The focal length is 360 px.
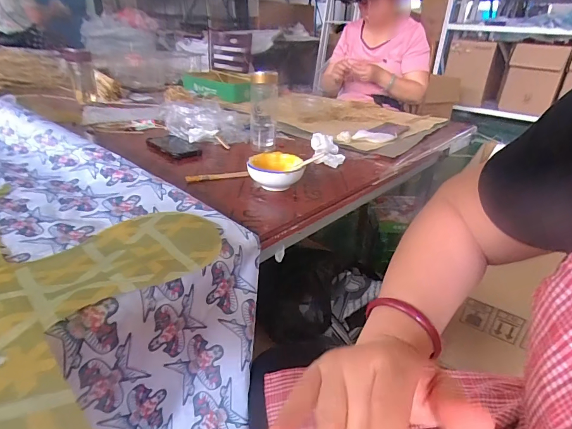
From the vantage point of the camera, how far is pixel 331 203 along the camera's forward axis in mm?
662

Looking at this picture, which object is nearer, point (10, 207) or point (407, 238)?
point (407, 238)

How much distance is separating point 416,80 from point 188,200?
1.252m

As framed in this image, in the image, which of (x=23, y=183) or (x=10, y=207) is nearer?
(x=10, y=207)

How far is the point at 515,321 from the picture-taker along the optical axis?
94.8cm

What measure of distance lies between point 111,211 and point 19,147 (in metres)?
0.396

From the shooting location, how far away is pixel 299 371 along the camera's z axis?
0.494 metres

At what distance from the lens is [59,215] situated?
55.1cm

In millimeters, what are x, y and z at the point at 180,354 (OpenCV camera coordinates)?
(-138, 184, 476)

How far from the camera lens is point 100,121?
103.2 centimetres

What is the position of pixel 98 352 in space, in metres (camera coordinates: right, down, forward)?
(-0.194, 0.142, 0.375)

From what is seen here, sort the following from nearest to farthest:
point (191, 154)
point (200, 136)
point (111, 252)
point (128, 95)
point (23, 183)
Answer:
point (111, 252) < point (23, 183) < point (191, 154) < point (200, 136) < point (128, 95)

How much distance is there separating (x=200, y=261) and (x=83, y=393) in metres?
0.180

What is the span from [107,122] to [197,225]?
0.702 metres

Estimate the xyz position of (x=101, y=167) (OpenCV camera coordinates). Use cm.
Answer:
(-33.7, -8.5, 66.2)

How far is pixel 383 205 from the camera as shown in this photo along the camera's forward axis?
139.2cm

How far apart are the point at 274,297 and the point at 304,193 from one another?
50.0 centimetres

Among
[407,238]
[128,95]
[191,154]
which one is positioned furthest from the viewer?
[128,95]

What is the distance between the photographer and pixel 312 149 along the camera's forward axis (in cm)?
90.5

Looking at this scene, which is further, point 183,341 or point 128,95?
point 128,95

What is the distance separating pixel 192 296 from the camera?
17.92 inches

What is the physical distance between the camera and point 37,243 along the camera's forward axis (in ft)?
1.590

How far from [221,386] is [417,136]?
0.878m
